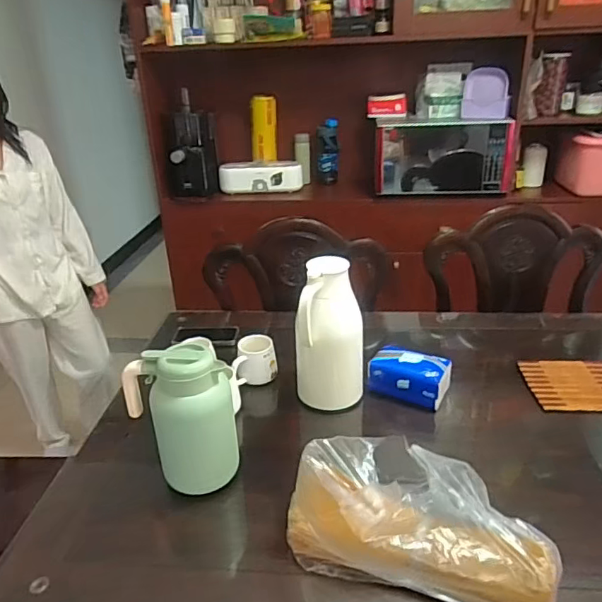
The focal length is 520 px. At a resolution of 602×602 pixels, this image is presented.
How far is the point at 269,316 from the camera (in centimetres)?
163.8

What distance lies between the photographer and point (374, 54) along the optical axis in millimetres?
2067

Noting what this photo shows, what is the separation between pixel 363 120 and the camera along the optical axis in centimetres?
221.9

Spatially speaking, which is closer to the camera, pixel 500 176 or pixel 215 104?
pixel 500 176

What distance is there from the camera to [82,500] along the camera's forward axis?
2.966 ft

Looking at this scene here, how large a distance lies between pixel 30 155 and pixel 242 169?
785mm

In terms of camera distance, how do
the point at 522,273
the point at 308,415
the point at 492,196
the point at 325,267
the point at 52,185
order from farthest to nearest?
the point at 492,196, the point at 52,185, the point at 522,273, the point at 308,415, the point at 325,267

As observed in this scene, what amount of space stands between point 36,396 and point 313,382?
1368 mm

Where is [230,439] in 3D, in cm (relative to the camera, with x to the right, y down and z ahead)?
(-12.4, 24.3, 90.8)

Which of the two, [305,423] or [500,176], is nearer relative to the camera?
[305,423]

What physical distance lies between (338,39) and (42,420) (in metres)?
1.883

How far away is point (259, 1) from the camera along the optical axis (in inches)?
81.86

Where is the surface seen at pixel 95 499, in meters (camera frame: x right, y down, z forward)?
(-0.362, 0.350, 0.908)

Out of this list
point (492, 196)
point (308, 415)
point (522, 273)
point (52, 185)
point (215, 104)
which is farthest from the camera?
point (215, 104)

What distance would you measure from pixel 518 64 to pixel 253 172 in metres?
1.081

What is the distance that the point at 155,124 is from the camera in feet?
6.652

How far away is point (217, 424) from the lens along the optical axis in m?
0.868

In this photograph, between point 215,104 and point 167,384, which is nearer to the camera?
point 167,384

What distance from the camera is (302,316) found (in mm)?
987

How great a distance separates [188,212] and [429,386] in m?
1.470

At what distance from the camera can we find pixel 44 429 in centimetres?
207.8

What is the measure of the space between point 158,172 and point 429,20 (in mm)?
1207

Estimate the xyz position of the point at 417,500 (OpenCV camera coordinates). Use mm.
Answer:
(168, 286, 741)
